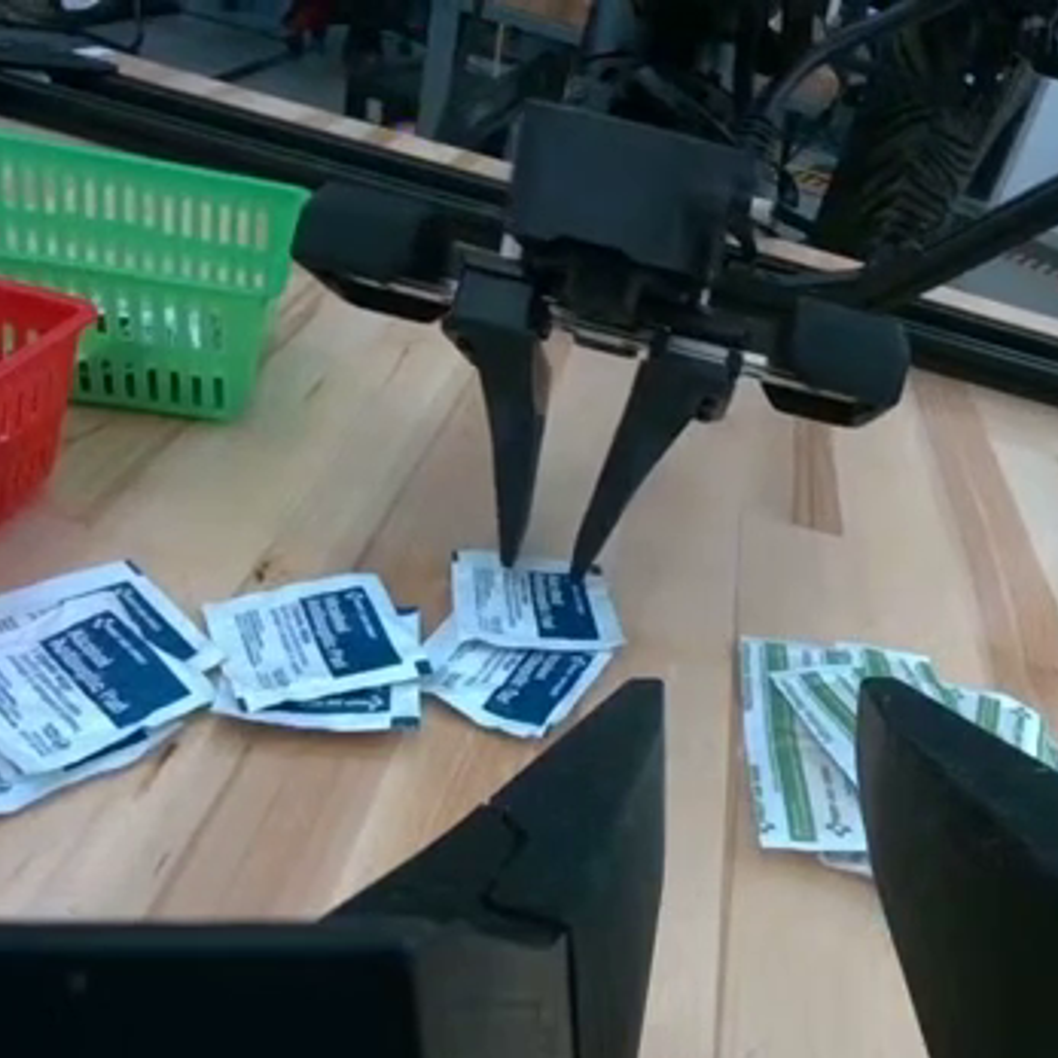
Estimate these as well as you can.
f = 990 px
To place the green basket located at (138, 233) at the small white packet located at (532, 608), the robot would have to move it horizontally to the right in the image.
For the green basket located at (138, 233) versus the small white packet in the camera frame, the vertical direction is up.
